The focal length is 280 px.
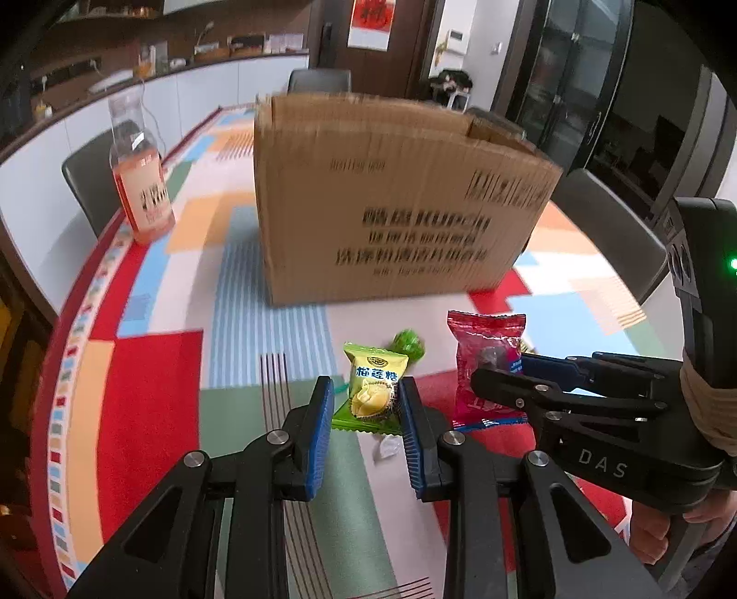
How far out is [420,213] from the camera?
18.5 cm

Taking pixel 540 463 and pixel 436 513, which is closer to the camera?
pixel 540 463

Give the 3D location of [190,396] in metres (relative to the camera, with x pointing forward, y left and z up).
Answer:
(0.176, 0.130, -0.062)

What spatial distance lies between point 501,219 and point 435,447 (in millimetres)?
193

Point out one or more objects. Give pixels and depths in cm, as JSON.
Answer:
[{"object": "small green wrapped sweet", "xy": [408, 343], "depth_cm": 20.7}, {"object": "hawthorn pack", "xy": [484, 350], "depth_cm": 15.8}, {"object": "cardboard box", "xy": [396, 198], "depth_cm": 17.2}, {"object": "durian candy", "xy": [372, 390], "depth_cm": 12.7}, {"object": "tablecloth", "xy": [152, 369], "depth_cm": 18.1}]

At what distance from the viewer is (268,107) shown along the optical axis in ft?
0.599

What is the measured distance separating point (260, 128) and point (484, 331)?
0.172m

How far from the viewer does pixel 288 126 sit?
12.2 centimetres

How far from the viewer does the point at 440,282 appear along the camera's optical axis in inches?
9.98

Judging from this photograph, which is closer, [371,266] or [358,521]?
[358,521]

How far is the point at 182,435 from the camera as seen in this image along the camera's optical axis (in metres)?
0.157

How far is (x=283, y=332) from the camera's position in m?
0.224

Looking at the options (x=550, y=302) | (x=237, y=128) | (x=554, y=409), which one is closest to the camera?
(x=554, y=409)

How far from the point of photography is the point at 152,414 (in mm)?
160

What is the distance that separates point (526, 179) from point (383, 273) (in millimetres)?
139

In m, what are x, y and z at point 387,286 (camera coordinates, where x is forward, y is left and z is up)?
(0.242, -0.019, 0.023)

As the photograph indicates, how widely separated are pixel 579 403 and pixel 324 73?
6.183ft

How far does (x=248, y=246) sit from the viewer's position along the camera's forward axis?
11.18 inches
